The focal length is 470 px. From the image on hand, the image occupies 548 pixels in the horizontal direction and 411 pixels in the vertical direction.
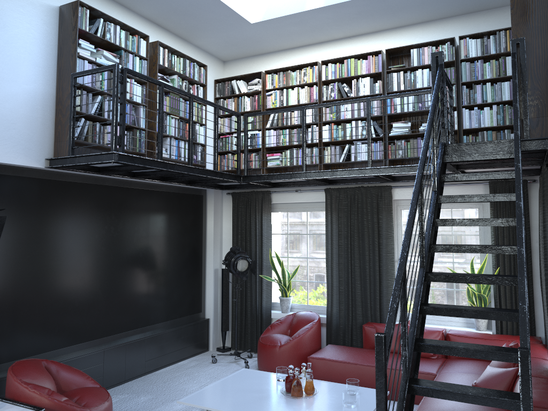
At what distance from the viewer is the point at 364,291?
6249 mm

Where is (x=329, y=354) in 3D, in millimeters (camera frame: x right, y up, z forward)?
(647, -1958, 5543)

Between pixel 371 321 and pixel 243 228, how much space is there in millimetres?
2316

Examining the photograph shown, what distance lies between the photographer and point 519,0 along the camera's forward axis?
390 centimetres

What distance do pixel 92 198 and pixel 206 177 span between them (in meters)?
1.31

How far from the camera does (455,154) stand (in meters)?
3.83

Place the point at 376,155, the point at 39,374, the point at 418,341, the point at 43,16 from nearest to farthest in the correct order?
the point at 418,341 → the point at 39,374 → the point at 43,16 → the point at 376,155

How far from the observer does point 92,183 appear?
540 centimetres

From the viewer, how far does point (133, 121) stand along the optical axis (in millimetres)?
5486

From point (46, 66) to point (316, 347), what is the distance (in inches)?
175

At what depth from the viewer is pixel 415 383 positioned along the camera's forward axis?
2484 mm

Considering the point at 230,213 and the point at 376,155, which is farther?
the point at 230,213

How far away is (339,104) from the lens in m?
5.72

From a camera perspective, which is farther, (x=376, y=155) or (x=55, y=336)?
(x=376, y=155)

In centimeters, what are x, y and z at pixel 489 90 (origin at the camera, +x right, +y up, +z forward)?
(254, 113, 558)

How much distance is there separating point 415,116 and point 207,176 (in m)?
2.82

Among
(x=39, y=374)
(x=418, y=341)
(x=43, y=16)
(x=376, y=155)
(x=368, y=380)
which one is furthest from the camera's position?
(x=376, y=155)

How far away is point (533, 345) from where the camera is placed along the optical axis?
4859 millimetres

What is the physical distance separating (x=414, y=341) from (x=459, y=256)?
3.70m

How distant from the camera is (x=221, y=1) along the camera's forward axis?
223 inches

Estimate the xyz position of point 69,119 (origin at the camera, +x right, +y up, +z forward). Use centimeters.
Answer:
(-200, 66, 465)

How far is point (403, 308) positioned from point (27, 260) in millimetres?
3791
